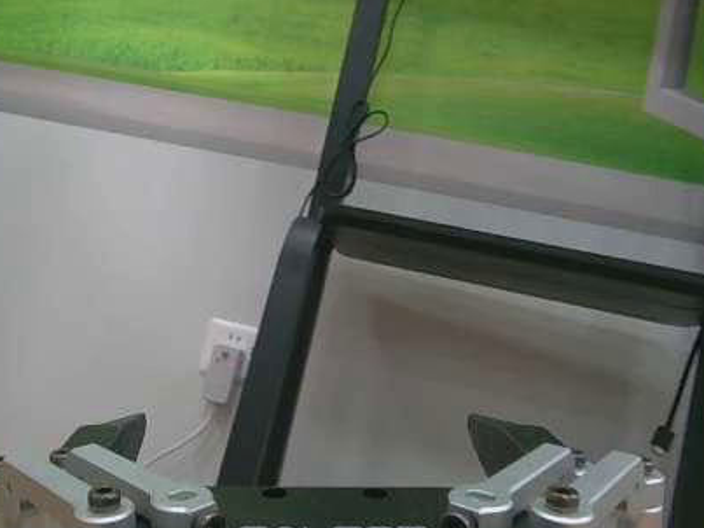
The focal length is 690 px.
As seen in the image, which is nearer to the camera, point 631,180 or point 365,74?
point 365,74

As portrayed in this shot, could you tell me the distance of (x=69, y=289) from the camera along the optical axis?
102.8cm

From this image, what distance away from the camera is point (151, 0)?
107.5cm

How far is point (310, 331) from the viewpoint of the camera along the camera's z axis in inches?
35.65

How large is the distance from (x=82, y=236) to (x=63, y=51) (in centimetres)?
31.1

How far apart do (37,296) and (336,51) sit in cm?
60.2

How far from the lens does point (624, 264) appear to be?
2.290 ft

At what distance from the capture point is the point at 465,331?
1000 mm

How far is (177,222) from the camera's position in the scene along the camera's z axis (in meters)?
1.033

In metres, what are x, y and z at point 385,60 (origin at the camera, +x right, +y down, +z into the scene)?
(0.048, -0.309, 1.050)

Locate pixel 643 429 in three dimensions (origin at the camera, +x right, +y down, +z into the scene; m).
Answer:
(0.396, 0.226, 0.978)

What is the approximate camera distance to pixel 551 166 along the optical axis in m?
1.023

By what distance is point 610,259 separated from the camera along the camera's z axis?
69.9cm

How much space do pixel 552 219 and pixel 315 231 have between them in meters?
0.394

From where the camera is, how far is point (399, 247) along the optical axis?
80.0cm

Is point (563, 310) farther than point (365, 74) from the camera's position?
Yes

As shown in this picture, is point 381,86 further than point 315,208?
Yes

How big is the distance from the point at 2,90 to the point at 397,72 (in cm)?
64.1

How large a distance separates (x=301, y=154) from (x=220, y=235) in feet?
0.566

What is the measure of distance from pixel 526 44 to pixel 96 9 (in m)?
0.678

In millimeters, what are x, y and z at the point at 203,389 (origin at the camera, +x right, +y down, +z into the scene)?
(-222, 187, 1002)
